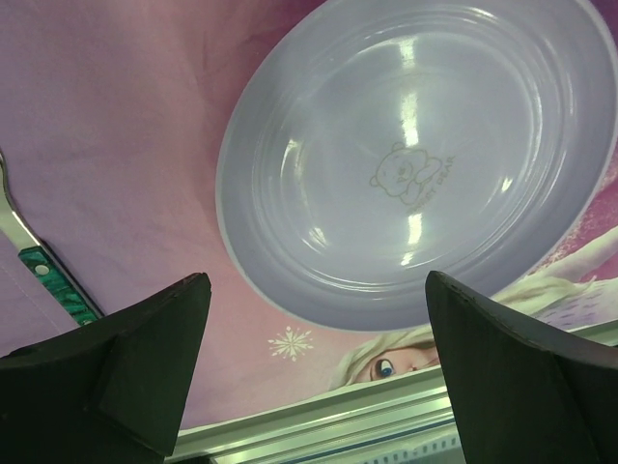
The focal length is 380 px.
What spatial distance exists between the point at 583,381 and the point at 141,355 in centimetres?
9.3

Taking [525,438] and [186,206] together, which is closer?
[525,438]

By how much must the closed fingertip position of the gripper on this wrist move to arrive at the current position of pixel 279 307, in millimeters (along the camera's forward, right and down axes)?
(67, -21, 24)

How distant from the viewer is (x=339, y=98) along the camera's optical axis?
0.568ft

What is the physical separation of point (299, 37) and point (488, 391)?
0.130 metres

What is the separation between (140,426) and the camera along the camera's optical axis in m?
0.093

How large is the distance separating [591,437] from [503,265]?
19.2 centimetres

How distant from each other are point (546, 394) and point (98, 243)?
206 millimetres

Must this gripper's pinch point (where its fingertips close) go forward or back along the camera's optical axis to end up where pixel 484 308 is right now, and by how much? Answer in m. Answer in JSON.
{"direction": "back", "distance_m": 0.047}

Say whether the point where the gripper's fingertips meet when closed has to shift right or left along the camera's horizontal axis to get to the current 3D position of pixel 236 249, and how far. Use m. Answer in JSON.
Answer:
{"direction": "left", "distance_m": 0.040}

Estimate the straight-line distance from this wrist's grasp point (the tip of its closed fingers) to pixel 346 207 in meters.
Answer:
0.071

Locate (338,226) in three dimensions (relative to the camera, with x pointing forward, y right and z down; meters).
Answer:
(0.216, 0.014, -0.003)

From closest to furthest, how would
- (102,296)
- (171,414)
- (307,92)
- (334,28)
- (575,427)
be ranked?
(575,427)
(171,414)
(334,28)
(307,92)
(102,296)

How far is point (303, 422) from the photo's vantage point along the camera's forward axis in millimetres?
348

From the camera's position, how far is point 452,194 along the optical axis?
21.7 cm

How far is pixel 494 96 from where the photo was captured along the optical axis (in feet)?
0.606

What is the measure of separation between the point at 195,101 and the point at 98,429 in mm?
134

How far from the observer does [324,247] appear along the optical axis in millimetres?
222

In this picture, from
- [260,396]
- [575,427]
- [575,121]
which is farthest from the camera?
[260,396]

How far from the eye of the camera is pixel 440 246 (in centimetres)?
23.8

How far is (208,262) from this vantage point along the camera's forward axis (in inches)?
8.61

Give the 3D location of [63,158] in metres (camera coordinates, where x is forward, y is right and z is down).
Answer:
(0.172, -0.116, -0.034)

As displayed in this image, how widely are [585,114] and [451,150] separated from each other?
2.55 inches

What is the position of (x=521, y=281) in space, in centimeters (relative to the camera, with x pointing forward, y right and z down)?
(27.7, 15.4, 3.6)

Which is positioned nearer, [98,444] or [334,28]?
[98,444]

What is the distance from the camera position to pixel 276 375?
29.2cm
